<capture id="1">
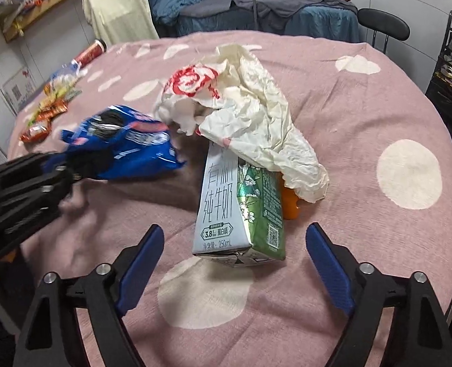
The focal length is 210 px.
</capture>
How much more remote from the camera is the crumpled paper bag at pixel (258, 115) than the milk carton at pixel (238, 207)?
30 millimetres.
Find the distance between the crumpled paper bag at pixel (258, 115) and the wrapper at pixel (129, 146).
104 millimetres.
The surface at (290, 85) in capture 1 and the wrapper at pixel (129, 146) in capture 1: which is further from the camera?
The surface at (290, 85) in capture 1.
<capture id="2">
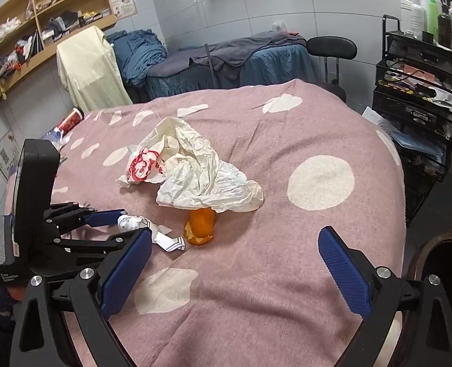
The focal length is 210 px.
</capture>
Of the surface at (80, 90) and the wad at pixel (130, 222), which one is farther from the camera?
The surface at (80, 90).
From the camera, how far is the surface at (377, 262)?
126 millimetres.
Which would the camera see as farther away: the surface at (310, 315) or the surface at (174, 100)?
The surface at (174, 100).
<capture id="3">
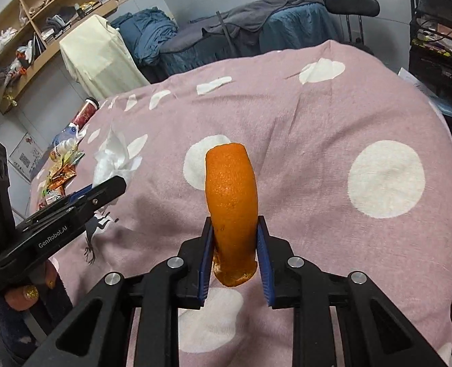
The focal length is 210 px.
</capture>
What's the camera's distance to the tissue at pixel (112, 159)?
189 millimetres.
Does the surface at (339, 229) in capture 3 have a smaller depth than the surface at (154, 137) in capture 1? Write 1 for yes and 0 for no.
1
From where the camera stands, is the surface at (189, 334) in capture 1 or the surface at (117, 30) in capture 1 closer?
The surface at (189, 334) in capture 1.
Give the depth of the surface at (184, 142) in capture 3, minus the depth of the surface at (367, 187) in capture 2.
112 millimetres.
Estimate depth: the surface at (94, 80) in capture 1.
498 millimetres.
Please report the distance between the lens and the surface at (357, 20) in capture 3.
698 millimetres.
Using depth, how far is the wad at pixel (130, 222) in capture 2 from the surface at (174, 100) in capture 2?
399 millimetres.
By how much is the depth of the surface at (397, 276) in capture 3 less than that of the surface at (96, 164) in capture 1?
51 millimetres.
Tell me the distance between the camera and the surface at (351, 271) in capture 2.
72 millimetres.
